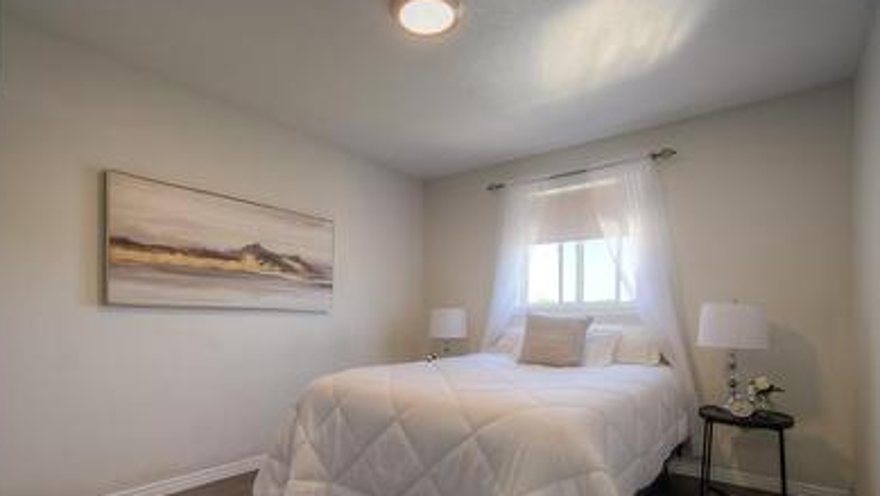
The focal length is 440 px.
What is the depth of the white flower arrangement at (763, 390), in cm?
249.2
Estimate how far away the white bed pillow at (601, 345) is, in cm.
308.0
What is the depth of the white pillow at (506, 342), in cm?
361.7
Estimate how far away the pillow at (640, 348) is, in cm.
302.5
